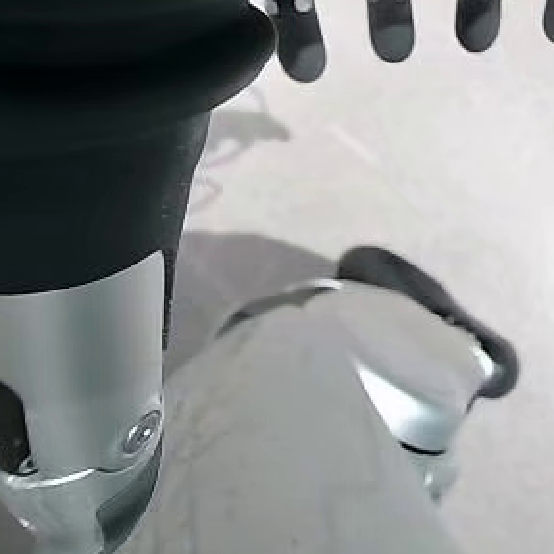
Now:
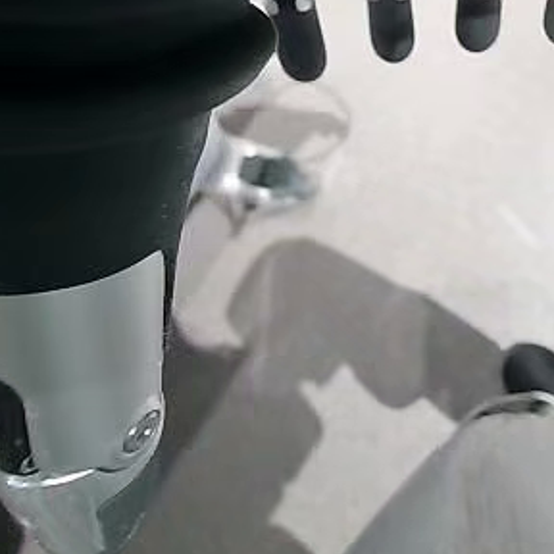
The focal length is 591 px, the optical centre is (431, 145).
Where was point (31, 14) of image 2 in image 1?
on the gripper
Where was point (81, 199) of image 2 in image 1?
on the gripper
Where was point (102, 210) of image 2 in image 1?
on the gripper
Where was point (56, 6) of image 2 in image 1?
on the gripper
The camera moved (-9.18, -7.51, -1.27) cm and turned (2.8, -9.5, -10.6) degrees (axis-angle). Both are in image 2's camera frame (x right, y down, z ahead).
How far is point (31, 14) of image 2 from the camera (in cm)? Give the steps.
Same point in image 1: it moves with the camera, so can't triangulate
Depth ≈ 5.2 cm
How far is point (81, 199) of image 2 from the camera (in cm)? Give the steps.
Same point in image 1: it moves with the camera, so can't triangulate
Depth ≈ 6.4 cm
